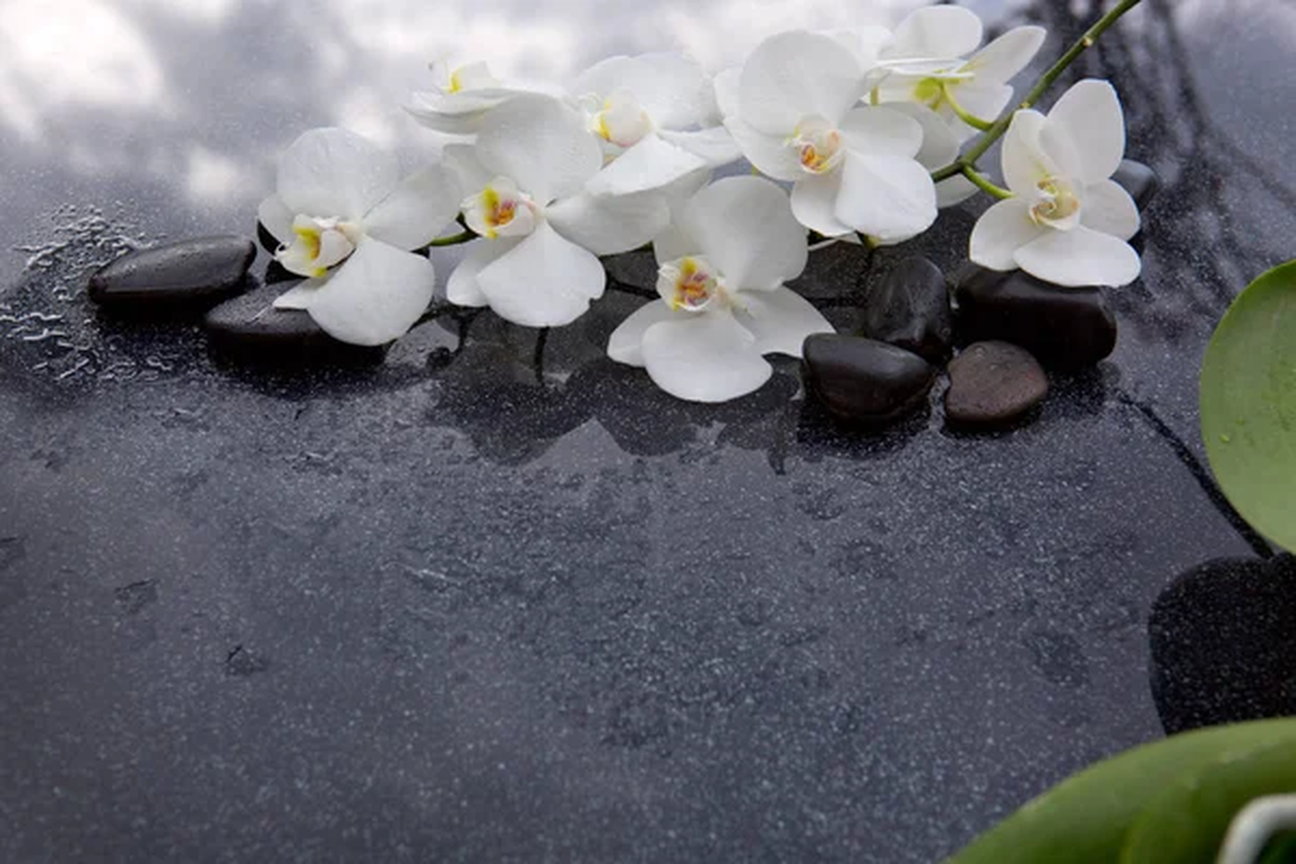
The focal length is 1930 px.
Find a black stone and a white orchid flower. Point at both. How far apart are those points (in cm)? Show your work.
Black stone: at (275, 331), depth ≈ 68.8 cm
White orchid flower: at (541, 214), depth ≈ 69.4 cm
Gap across the image ≈ 10.3 cm
Depth gap = 69.4 - 68.8 = 0.6 cm
Straight-line distance = √(gap across the image² + depth gap²) = √(10.3² + 0.6²) = 10.3 cm
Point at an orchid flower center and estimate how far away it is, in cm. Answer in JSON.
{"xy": [318, 245], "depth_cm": 69.5}
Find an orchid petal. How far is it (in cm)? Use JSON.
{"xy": [374, 294], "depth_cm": 68.9}
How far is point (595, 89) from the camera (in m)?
0.733
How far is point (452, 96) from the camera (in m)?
0.688
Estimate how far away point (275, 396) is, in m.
0.685
